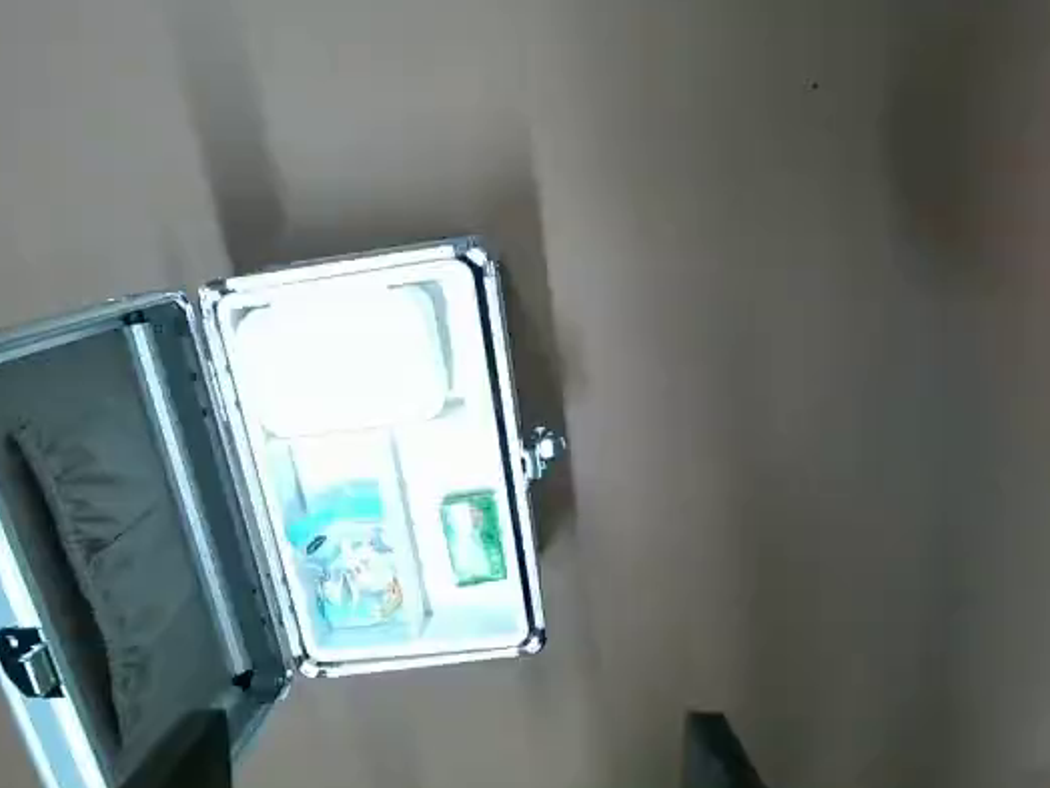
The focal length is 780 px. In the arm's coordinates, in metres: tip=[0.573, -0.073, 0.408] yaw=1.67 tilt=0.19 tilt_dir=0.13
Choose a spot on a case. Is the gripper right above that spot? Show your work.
Case: pixel (211, 496)
Going straight down, the gripper lands at: (493, 395)
Offset right in the image ≈ -0.167 m
Offset up in the image ≈ -0.057 m
Image right, in the arm's axes = (cos(yaw), sin(yaw)) = (cos(1.67), sin(1.67)) = (-0.099, 0.995)
Image up, in the arm's axes = (-sin(yaw), cos(yaw)) = (-0.995, -0.099)
Move = offset right * image right + offset up * image up = -0.167 * (-0.099, 0.995) + (-0.057) * (-0.995, -0.099) = (0.073, -0.161) m
New position = tip + move = (0.573, -0.073) + (0.073, -0.161) = (0.646, -0.234) m
Length of the move = sqrt(0.073^2 + (-0.161)^2) = 0.177 m
Lined up (within 0.02 m)? 0.177 >= 0.02, so no
